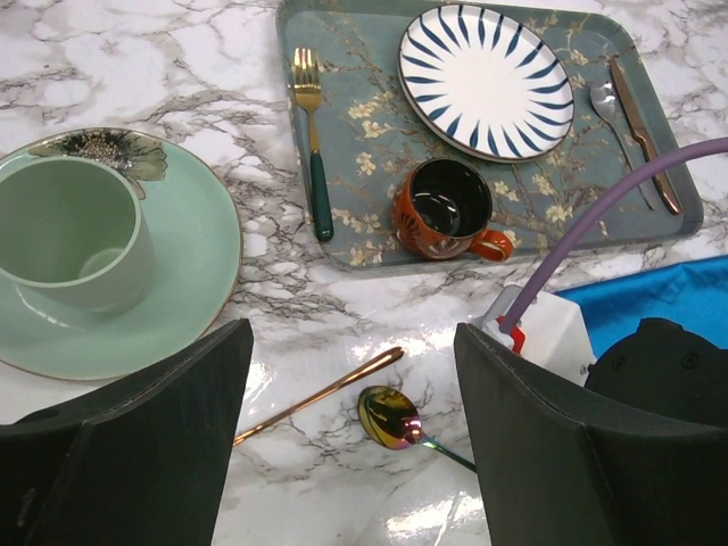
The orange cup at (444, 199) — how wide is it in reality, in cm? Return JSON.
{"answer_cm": 8.1}
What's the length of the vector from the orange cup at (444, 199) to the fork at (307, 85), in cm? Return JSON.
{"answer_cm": 17.0}
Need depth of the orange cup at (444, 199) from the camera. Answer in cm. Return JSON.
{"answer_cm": 40.4}
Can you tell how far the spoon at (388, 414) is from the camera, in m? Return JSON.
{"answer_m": 0.327}
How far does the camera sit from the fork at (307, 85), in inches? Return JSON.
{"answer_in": 16.7}
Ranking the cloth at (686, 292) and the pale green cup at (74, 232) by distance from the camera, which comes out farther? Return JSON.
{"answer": "cloth"}
